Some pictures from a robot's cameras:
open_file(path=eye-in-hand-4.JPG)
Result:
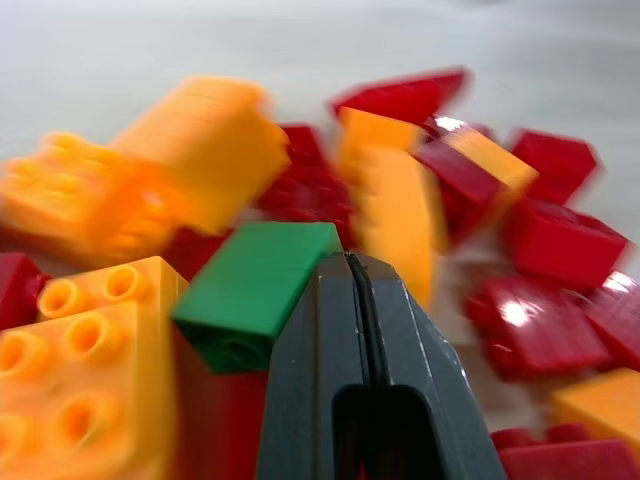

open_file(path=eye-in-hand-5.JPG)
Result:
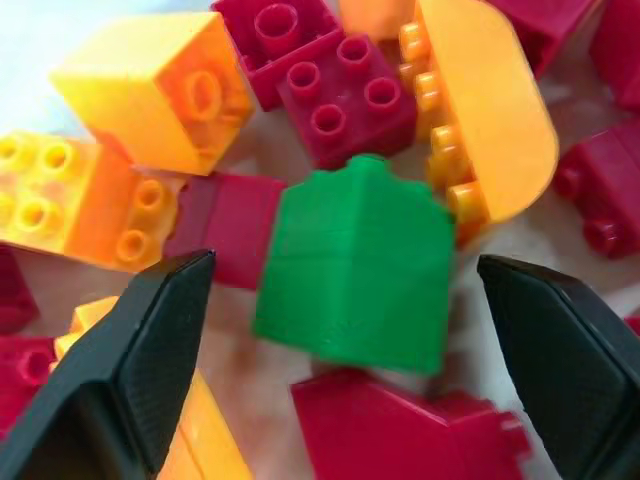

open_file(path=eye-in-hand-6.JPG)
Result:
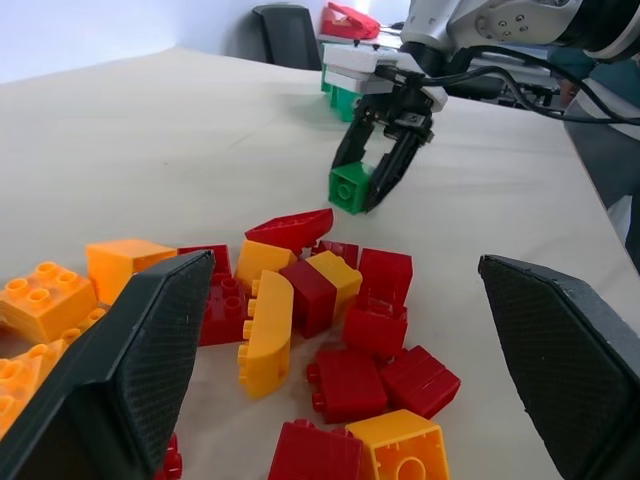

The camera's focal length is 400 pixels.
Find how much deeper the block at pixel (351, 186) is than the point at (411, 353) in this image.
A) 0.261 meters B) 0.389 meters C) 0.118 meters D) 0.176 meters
C)
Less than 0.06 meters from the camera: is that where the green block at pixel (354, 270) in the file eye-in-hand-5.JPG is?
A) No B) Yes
A)
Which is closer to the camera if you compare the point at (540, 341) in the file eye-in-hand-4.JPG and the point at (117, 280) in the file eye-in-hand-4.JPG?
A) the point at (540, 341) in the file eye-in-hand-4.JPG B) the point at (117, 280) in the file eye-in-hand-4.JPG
B)
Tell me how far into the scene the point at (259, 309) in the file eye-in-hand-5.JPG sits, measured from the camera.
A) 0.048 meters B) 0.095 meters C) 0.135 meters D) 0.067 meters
B)
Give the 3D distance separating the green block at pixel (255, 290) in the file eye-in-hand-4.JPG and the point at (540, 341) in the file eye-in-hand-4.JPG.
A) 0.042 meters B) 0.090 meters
B)
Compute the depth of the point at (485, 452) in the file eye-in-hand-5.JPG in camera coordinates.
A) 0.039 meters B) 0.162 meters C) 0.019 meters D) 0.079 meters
D)
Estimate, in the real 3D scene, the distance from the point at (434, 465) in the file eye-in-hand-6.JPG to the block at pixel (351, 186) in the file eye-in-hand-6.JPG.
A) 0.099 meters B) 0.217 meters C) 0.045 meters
B)
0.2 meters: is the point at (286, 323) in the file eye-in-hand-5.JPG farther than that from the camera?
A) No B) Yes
A)
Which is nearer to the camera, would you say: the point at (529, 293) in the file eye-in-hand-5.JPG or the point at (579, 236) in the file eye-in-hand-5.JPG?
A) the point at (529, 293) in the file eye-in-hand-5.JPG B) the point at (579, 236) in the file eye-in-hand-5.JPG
A)
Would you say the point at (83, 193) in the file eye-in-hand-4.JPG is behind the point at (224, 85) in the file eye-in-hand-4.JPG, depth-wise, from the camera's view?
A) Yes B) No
B)
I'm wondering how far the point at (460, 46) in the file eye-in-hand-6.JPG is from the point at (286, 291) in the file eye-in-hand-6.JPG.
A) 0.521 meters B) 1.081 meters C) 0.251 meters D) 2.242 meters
C)
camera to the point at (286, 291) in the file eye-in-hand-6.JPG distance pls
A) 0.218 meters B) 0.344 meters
A)
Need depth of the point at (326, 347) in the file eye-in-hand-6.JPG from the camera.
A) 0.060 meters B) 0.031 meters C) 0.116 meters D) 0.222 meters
D)
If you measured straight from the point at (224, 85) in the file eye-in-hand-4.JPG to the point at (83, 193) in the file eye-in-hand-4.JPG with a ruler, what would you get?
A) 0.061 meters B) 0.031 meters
A)
